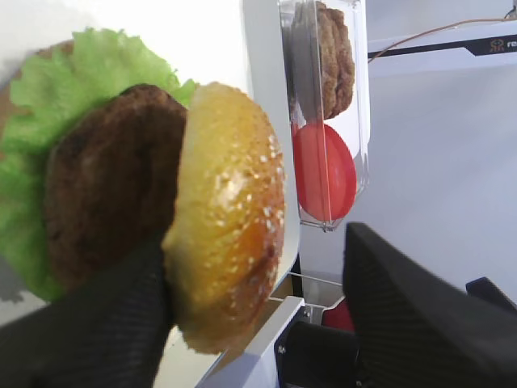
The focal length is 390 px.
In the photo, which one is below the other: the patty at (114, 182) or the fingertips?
The fingertips.
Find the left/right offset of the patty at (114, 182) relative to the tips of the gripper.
50 mm left.
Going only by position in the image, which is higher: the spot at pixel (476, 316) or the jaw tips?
The jaw tips.
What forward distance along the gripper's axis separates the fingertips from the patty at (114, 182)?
22 mm.
